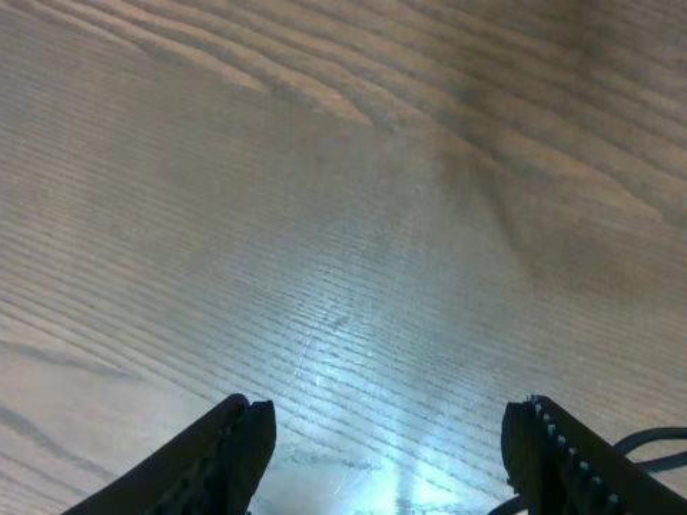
Tell me the distance from the viewpoint to pixel (76, 469).
[a] 8.5 in
[b] 6.1 in
[c] 11.9 in
[d] 4.3 in
[c] 11.9 in

I'd like the distance from the camera to pixel (375, 136).
[a] 6.3 in
[b] 9.8 in
[c] 15.3 in
[b] 9.8 in

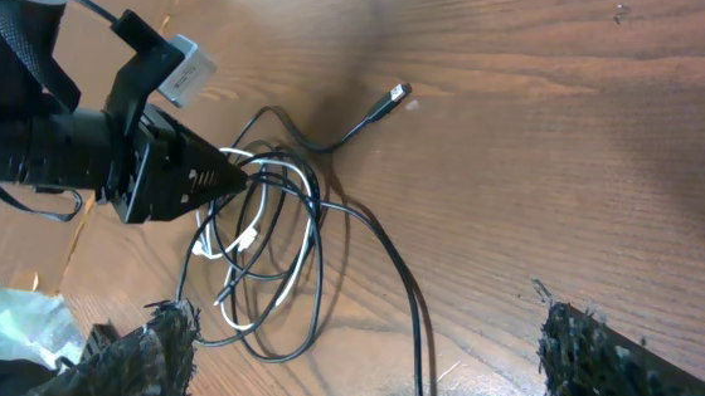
Tell me the distance from the viewpoint to pixel (234, 106).
[a] 12.4 in
[b] 22.4 in
[b] 22.4 in

I'd like the distance from the camera to pixel (18, 273).
[a] 33.9 in
[b] 19.4 in
[a] 33.9 in

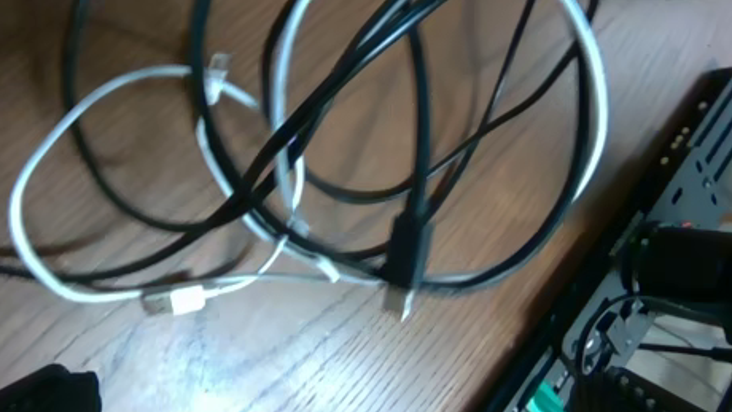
Tell me the distance from the viewpoint to pixel (470, 322).
[a] 13.4 in
[b] 101.0 in
[c] 51.4 in
[d] 26.2 in
[a] 13.4 in

I'd like the distance from the camera to pixel (126, 272).
[a] 5.4 in
[b] 3.2 in
[c] 1.9 in
[d] 9.0 in
[d] 9.0 in

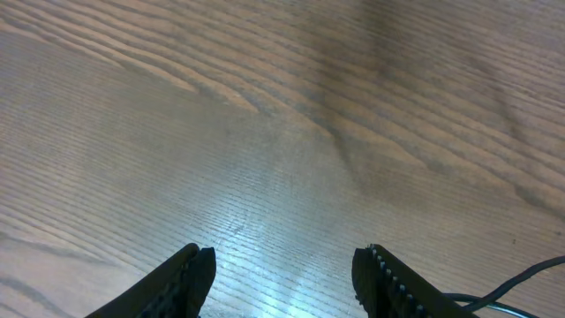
Tell me the distance from the viewpoint to pixel (2, 114).
[a] 15.8 in
[b] 22.9 in
[c] 33.2 in
[d] 10.8 in
[d] 10.8 in

I'd like the distance from the camera to pixel (52, 248).
[a] 2.6 in
[b] 10.8 in
[c] 5.4 in
[b] 10.8 in

